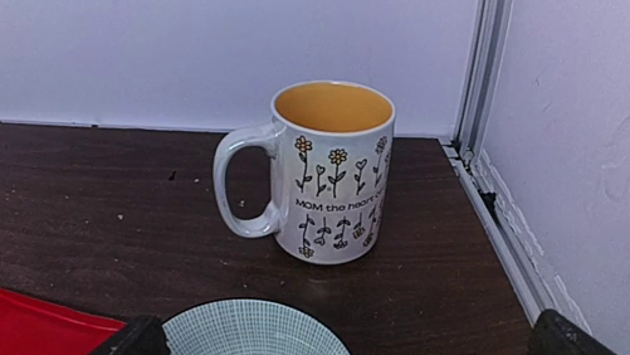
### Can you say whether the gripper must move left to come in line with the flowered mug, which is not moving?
yes

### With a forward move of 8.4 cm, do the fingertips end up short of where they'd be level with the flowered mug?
yes

